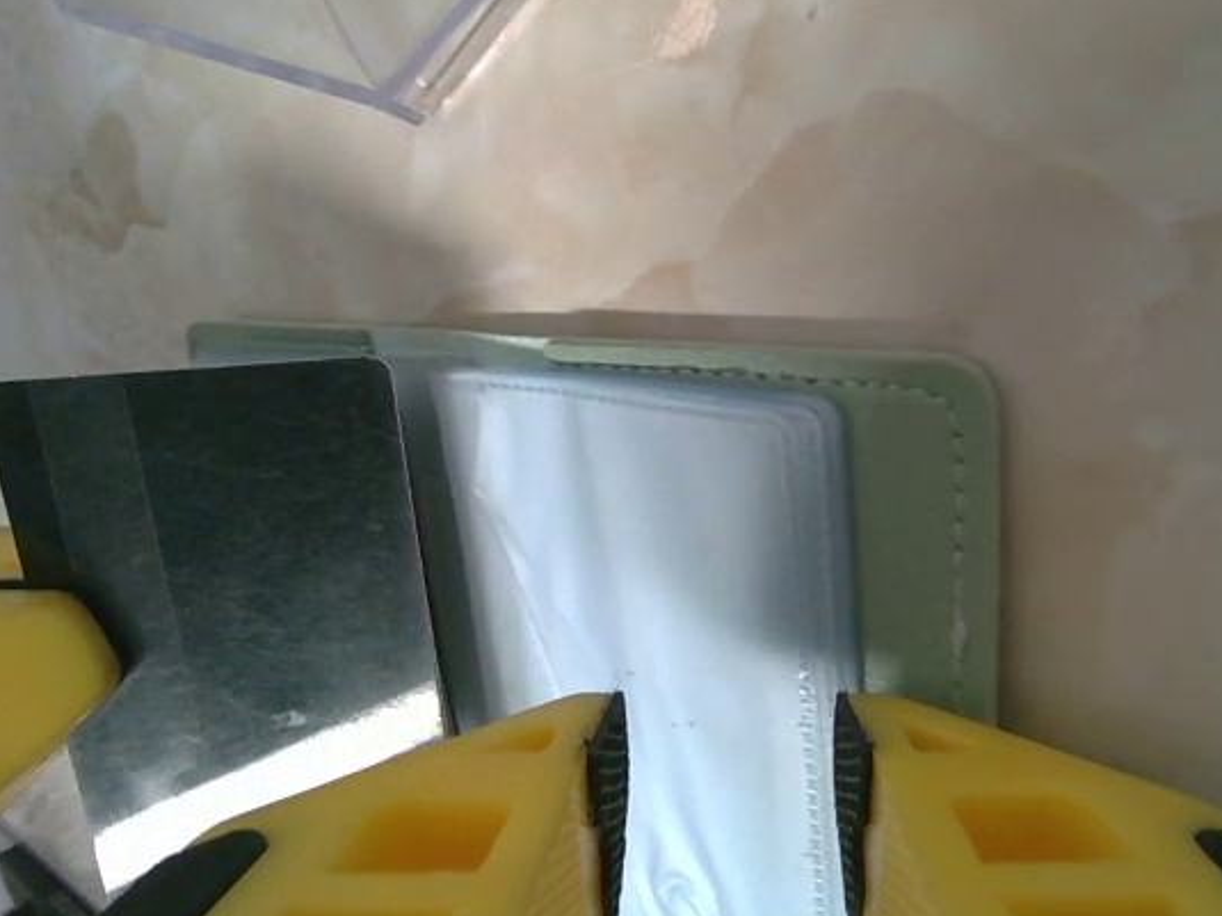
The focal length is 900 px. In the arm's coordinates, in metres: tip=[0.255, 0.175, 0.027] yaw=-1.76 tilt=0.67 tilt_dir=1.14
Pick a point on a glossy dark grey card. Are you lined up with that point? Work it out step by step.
Glossy dark grey card: pixel (222, 526)
Going straight down, the gripper lands at: (799, 680)
Offset right in the image ≈ -0.075 m
Offset up in the image ≈ 0.009 m
Image right, in the arm's axes = (cos(yaw), sin(yaw)) = (cos(-1.76), sin(-1.76)) = (-0.188, -0.982)
Image up, in the arm's axes = (-sin(yaw), cos(yaw)) = (0.982, -0.188)
Move = offset right × image right + offset up × image up = -0.075 × (-0.188, -0.982) + 0.009 × (0.982, -0.188) = (0.023, 0.072) m
New position = tip + move = (0.255, 0.175) + (0.023, 0.072) = (0.278, 0.247) m
Distance to move = √(0.023² + 0.072²) = 0.076 m
Lined up (within 0.02 m)? 0.076 ≥ 0.02, so no
